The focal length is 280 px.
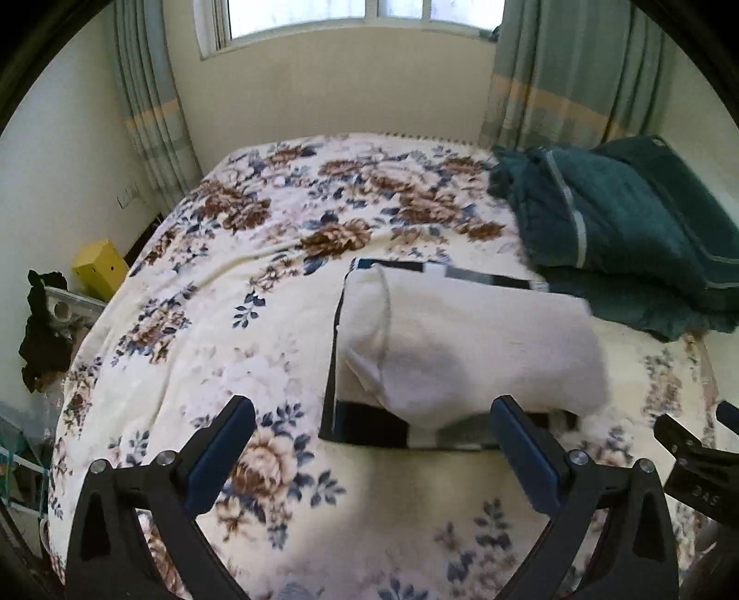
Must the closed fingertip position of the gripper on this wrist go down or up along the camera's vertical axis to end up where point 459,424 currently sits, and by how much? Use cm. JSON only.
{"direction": "down", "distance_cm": 7.3}

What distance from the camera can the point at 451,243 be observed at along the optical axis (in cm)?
55.9

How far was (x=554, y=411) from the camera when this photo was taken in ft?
0.819

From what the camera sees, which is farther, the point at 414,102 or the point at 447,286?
the point at 414,102

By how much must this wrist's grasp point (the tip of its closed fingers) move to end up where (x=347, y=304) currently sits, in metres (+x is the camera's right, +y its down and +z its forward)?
(-0.021, -0.043, 0.126)

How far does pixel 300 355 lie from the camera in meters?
0.420

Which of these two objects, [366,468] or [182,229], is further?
[182,229]

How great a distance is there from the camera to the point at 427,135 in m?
1.056

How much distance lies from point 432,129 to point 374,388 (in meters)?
1.207

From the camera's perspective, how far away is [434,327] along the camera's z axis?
0.270 metres

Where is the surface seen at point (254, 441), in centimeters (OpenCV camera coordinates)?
(-16.1, 17.7, 34.0)

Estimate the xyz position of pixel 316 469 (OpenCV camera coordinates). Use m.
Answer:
(-0.071, 0.204, 0.327)

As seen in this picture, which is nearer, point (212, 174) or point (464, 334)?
point (464, 334)

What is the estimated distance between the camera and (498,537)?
0.265 m

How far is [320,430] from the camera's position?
0.341m

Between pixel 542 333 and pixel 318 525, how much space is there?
357mm

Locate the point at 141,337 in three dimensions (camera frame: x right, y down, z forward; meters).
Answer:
(-0.460, 0.047, 0.428)

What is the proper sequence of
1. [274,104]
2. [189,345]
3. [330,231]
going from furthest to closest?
[274,104], [330,231], [189,345]

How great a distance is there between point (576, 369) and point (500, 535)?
0.817 ft

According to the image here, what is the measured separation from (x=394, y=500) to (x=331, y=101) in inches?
53.50

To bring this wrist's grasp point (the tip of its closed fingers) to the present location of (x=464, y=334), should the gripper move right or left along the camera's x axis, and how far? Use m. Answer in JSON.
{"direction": "right", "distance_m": 0.094}

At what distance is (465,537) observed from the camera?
10.70 inches

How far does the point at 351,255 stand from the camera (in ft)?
1.762

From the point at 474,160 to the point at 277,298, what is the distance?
2.463 feet

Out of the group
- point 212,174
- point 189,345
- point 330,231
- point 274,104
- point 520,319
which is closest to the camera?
point 520,319

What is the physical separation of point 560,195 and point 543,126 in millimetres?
776

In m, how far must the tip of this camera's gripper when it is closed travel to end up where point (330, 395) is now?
0.220
